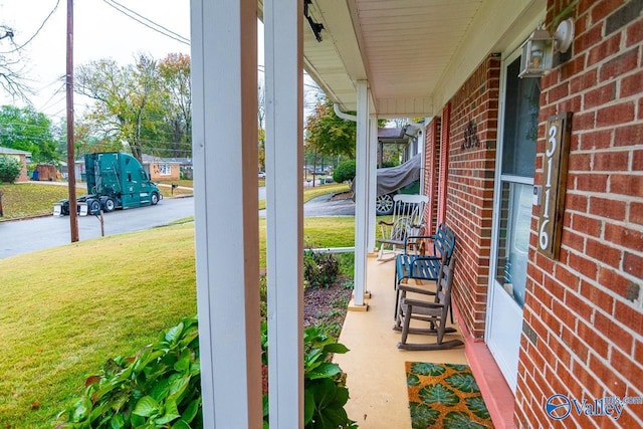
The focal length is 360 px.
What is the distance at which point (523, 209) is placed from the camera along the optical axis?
2.02m

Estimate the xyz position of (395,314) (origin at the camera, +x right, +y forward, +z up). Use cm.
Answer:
(69, 334, -94)

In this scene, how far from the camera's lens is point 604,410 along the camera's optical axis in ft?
3.23

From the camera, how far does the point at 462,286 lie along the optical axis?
119 inches

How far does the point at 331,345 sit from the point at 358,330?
68.4 inches

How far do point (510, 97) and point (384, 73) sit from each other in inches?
77.8

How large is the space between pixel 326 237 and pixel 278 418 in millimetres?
6437

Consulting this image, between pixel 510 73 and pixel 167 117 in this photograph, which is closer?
pixel 167 117

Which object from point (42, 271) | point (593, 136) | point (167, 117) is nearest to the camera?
point (167, 117)

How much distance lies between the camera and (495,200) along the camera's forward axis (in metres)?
2.40

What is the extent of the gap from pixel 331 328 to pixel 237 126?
120 inches

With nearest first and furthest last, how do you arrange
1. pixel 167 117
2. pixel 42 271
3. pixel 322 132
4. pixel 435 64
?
pixel 167 117 → pixel 42 271 → pixel 435 64 → pixel 322 132

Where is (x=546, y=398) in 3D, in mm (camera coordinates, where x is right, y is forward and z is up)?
(840, 1329, -688)

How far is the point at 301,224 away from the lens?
1039 mm

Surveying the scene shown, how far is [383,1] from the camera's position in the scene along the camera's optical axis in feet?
7.07

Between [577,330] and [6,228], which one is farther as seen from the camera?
[577,330]

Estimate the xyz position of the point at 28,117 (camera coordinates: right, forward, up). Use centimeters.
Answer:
(-68, 82, 23)

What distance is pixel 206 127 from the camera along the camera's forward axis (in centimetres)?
59

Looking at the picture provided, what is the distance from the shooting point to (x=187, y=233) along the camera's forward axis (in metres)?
1.05

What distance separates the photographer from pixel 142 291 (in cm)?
215

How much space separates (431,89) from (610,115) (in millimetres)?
4275

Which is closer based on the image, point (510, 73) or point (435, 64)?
point (510, 73)

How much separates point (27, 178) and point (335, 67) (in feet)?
10.5
